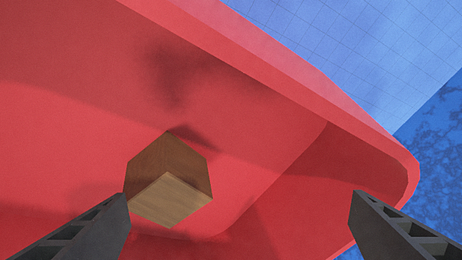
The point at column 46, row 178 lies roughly 156 millimeters from the fingertips.
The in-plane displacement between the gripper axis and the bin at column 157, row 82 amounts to 50 millimeters left and 42 millimeters up.
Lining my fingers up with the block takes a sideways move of 42 millimeters left.
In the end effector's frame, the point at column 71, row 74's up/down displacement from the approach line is 49 millimeters up.
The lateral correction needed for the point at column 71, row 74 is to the left.
